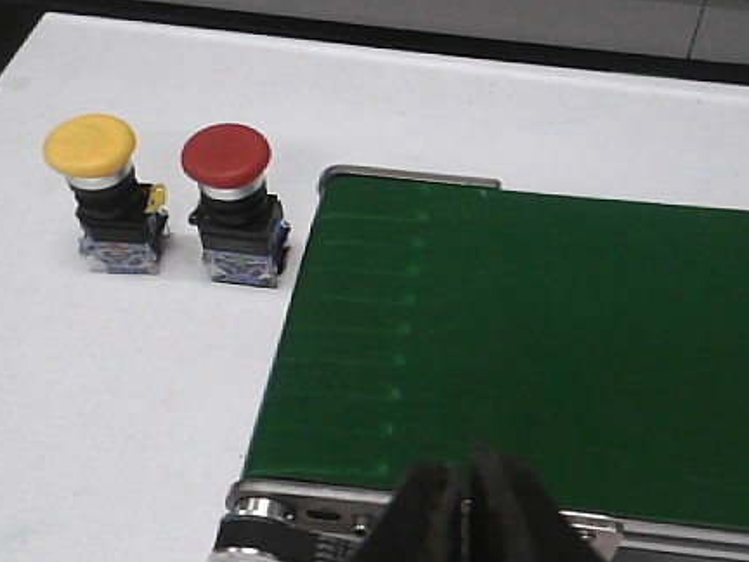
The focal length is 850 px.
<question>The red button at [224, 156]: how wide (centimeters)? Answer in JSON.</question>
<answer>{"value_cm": 3.7}</answer>
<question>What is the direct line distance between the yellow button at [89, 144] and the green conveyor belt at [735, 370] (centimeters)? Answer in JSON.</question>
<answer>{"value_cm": 28.6}</answer>
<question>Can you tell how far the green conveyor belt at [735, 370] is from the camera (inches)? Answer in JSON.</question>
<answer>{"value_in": 12.6}</answer>
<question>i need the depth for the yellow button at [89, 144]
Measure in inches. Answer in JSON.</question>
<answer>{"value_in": 14.7}</answer>
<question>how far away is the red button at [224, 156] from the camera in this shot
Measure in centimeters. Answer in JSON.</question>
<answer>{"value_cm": 37.1}</answer>
